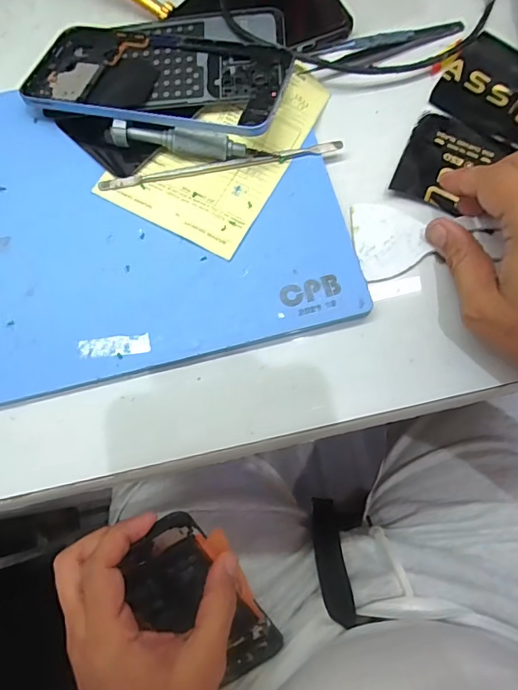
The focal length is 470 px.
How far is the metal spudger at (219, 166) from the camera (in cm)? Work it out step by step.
Edge pixels: (99, 189), (343, 146)
Actual size parallel to the image plane ≈ 16.5 cm
Size in pixels = √((343 − 99)² + (189 − 146)²) = 248 px
Depth = focal length × actual size / size in pixels = 470 × 16.5 / 248 = 31.3 cm
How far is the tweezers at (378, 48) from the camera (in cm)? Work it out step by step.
Edge pixels: (313, 56), (463, 28)
Actual size parallel to the image plane ≈ 10.9 cm
Size in pixels = √((463 − 313)² + (56 − 28)²) = 153 px
Depth = focal length × actual size / size in pixels = 470 × 10.9 / 153 = 33.5 cm
